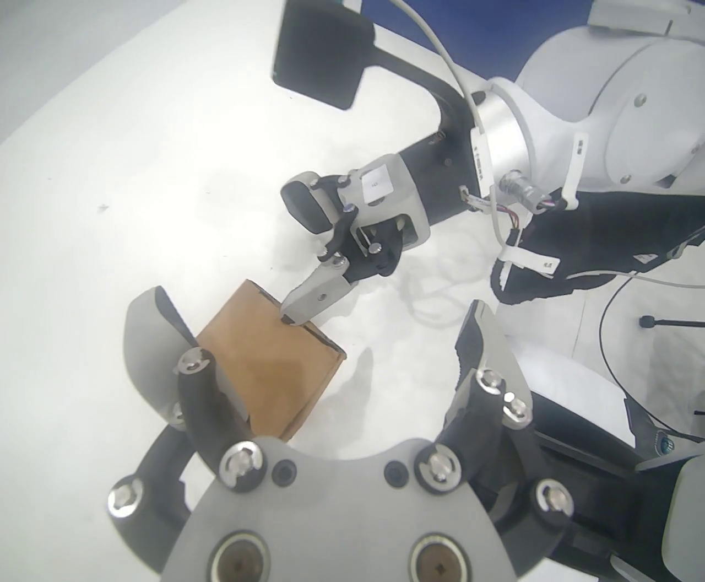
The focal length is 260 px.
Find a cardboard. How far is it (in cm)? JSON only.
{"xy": [280, 368], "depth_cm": 16.4}
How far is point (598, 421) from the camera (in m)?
0.584
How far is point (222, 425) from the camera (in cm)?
6.7
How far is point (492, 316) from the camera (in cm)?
11.5
